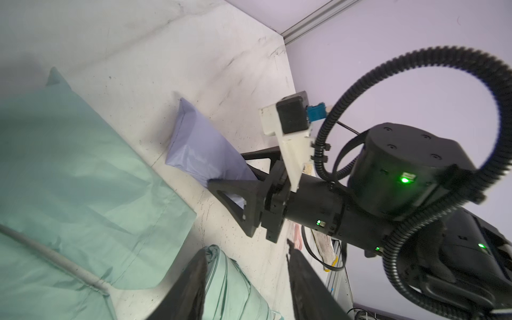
[request] Poking the mint green fabric sleeve at pixel (84, 198) so it moves away from the image's vertical centre line: left or right side?
[reply] Right.
[request] In a left-right flipped copy of this image, is the gripper to the right or left of the mint green fabric sleeve at pixel (84, 198)?
[reply] Left.
